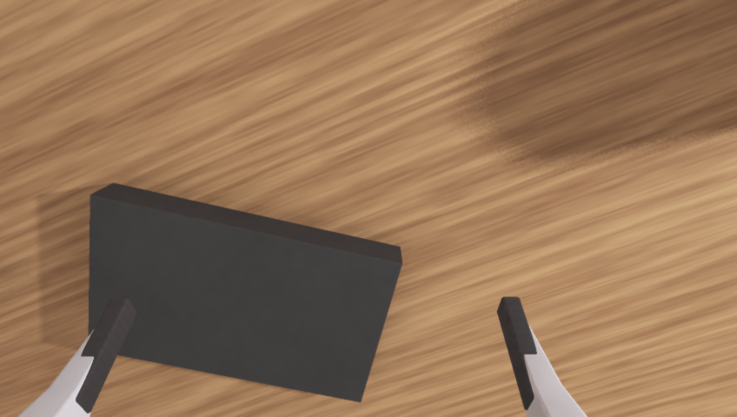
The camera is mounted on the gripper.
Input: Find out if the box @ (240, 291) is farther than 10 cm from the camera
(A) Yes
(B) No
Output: A
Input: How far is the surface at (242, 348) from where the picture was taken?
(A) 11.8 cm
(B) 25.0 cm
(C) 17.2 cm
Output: B
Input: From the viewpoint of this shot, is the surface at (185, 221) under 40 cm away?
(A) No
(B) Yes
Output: B
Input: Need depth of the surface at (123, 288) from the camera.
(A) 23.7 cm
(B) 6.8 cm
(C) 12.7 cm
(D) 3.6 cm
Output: A
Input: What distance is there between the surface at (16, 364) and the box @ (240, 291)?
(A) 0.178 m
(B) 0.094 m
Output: A
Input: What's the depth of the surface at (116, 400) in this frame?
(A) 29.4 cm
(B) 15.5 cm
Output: A
